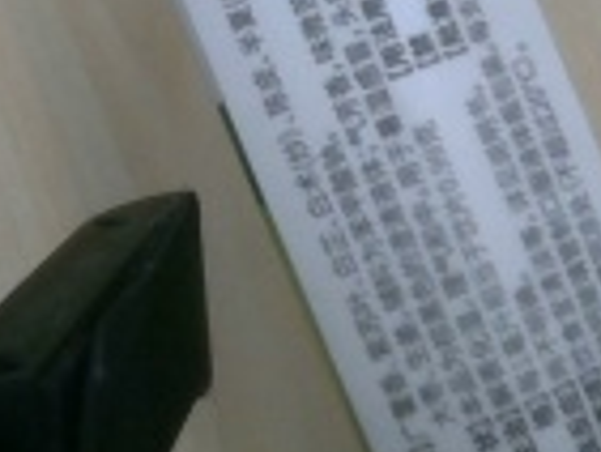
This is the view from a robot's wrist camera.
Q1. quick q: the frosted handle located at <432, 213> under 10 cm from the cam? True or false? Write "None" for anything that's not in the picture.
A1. None

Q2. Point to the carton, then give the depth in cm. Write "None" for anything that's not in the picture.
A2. <458, 202>, 7.4 cm

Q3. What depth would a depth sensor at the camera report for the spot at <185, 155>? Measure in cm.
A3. 16.8

